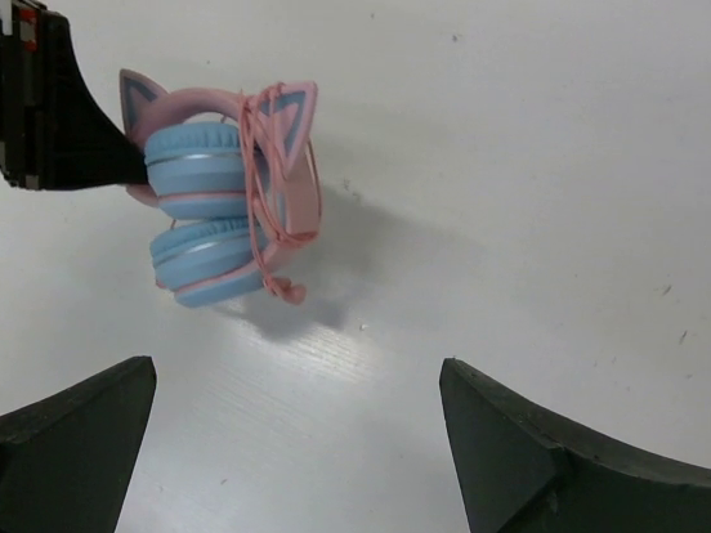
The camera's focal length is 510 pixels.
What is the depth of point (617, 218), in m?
0.396
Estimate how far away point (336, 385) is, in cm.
42.0
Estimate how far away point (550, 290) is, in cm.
39.8
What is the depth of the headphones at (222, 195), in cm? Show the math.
Real size ≈ 12.7 cm
Edges: (218, 91), (226, 299)
Apparent size = √((226 - 218)² + (299 - 91)²) = 208 px
Distance from the camera = focal length × real size / apparent size = 510 × 12.7 / 208 = 31.1 cm
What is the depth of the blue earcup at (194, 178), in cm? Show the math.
Real size ≈ 5.5 cm
Edges: (192, 122), (196, 218)
Apparent size = √((196 - 192)² + (218 - 122)²) = 96 px
Distance from the camera = focal length × real size / apparent size = 510 × 5.5 / 96 = 29.2 cm
